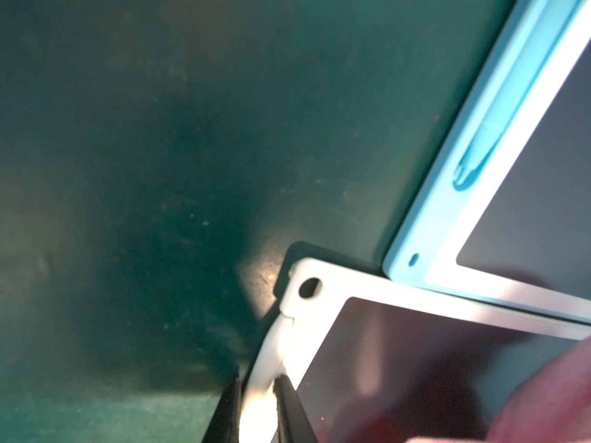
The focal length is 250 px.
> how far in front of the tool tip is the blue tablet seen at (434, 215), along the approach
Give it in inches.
0.3 inches.
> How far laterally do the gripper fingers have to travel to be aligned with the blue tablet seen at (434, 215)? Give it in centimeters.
Right 5.3 centimeters.
